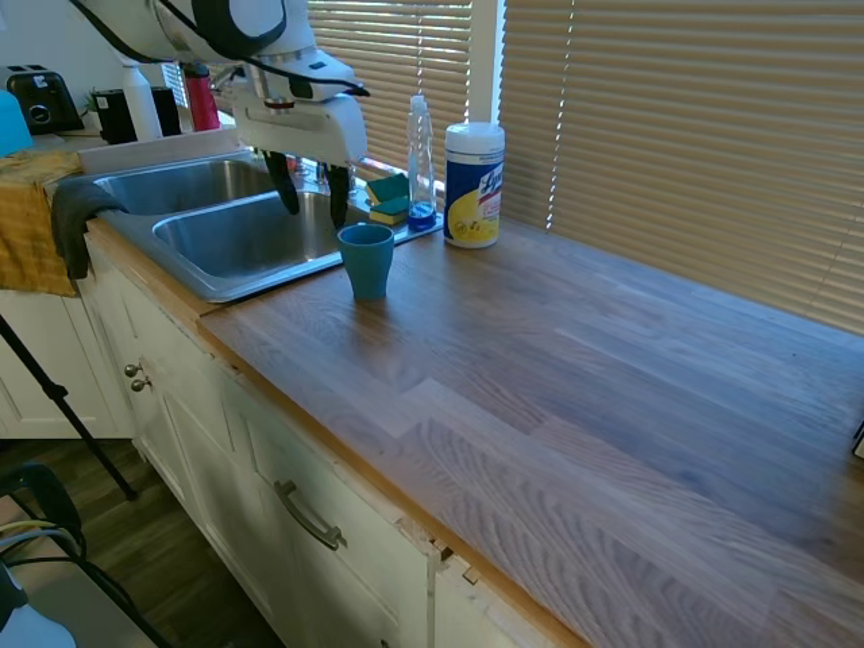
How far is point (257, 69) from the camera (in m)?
0.585
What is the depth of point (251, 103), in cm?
65.9
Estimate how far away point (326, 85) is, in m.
0.572
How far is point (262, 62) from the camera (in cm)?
57.8
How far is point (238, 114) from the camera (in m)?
0.685
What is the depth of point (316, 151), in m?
0.641
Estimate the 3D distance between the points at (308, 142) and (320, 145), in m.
0.020
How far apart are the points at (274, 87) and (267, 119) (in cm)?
7.7
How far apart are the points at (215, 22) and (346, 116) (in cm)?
15.9
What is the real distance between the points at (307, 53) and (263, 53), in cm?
4.6
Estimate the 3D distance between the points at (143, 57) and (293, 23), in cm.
15.7
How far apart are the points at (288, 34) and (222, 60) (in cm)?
8.9
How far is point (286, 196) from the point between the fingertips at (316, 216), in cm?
4.8
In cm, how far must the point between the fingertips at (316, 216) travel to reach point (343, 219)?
4.9
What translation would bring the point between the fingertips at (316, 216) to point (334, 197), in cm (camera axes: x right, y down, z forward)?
3.5, -1.2, -6.0
